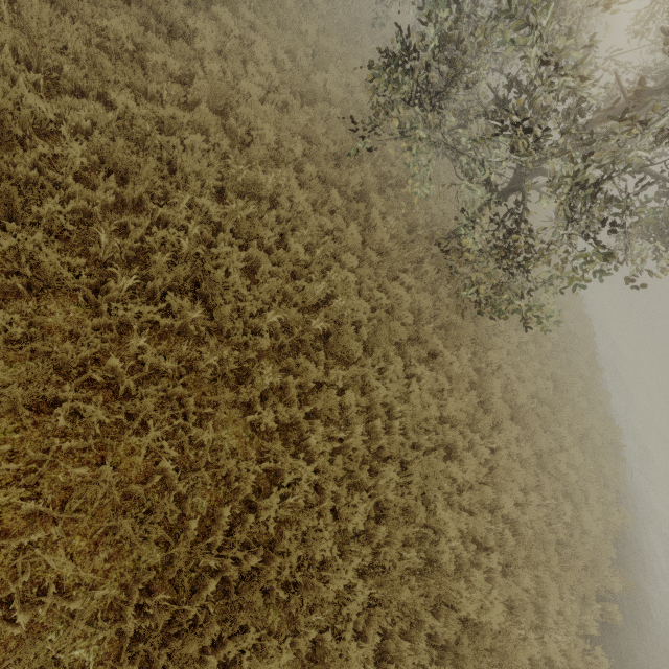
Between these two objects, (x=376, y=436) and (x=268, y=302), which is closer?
(x=268, y=302)

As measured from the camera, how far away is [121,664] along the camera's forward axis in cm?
330

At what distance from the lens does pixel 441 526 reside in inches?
247

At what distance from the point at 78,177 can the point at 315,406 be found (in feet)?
16.8

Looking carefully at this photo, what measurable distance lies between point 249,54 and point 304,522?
36.5ft

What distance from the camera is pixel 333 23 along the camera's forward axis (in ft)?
46.1

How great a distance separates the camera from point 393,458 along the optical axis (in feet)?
21.5

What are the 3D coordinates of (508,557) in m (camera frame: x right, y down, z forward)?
(3.81, 4.89, 7.33)

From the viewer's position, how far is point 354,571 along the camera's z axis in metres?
4.99

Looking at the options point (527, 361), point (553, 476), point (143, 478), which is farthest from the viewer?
point (527, 361)

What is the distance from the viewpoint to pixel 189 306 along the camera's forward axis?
4.71m

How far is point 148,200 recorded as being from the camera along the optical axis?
17.4 ft

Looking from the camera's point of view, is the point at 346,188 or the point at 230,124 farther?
the point at 346,188

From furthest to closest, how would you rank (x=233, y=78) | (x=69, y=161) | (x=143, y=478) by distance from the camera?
(x=233, y=78) → (x=69, y=161) → (x=143, y=478)

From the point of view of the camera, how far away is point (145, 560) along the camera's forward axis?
379 centimetres

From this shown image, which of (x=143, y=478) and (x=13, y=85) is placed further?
(x=13, y=85)

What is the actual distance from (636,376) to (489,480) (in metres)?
27.9

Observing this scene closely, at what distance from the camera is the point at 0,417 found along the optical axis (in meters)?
3.53

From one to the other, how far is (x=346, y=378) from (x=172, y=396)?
3.14 metres

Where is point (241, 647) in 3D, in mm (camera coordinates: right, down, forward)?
(-1066, 3607, 3854)

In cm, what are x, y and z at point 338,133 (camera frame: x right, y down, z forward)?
(11, -582, 968)

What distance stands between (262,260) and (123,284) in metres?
2.40

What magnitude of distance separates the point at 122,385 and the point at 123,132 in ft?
13.3
